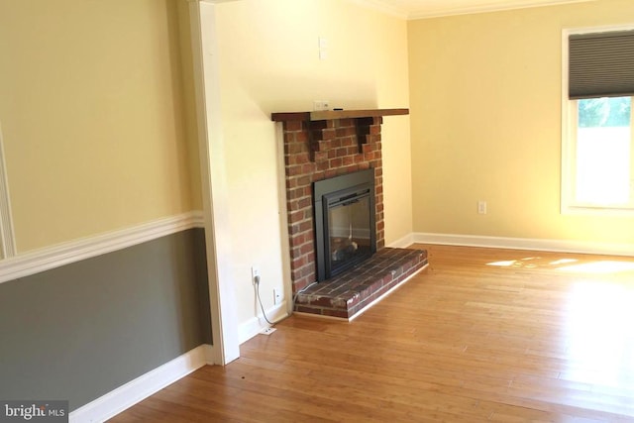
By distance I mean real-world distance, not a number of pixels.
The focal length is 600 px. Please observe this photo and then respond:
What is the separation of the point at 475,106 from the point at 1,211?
179 inches

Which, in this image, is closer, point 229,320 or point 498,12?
point 229,320

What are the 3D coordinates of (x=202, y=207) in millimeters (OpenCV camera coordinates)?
(-623, -22, 3277)

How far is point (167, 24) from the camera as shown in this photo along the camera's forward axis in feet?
10.2

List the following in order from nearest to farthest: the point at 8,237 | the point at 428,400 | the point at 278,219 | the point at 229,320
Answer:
1. the point at 8,237
2. the point at 428,400
3. the point at 229,320
4. the point at 278,219

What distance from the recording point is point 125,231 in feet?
9.46

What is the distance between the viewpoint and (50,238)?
255 cm

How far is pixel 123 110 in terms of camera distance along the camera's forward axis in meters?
2.86

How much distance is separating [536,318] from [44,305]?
2.91 metres

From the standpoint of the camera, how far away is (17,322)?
2.43 meters

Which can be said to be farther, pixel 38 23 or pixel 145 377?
pixel 145 377

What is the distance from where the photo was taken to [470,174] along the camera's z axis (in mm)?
5969

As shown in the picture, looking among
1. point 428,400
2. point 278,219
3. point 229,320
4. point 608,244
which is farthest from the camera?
point 608,244

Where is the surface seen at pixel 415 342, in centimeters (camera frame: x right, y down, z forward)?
(59, 78, 358)

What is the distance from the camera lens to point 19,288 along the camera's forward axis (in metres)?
2.44

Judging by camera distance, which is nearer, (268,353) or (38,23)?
(38,23)

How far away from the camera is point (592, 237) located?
217 inches

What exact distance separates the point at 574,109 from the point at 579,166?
53cm

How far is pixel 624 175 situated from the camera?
5.36m

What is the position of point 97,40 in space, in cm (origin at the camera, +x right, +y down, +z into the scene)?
(-99, -78, 273)

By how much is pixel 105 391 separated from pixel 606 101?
4742 millimetres

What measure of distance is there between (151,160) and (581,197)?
4.15 m

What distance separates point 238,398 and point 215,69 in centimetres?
172
